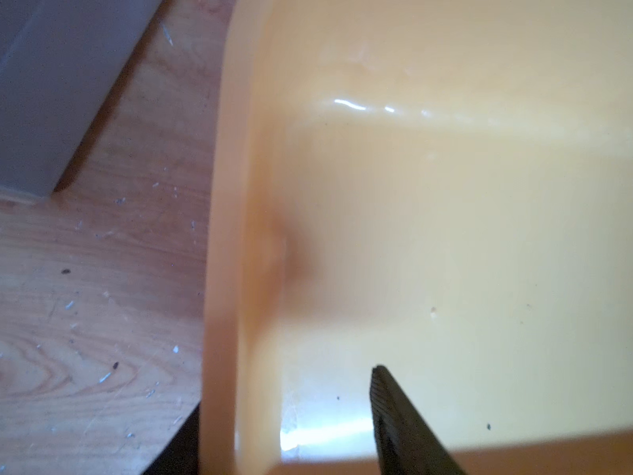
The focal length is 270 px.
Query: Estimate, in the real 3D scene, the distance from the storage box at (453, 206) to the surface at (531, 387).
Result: Approx. 116 mm
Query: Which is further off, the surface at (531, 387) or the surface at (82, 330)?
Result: The surface at (531, 387)
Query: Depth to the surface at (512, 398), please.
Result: Approx. 172 mm
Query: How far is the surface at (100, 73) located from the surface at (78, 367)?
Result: Approx. 130 mm
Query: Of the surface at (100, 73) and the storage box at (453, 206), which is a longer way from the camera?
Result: The storage box at (453, 206)
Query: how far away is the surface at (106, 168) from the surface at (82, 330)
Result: Approx. 75 mm
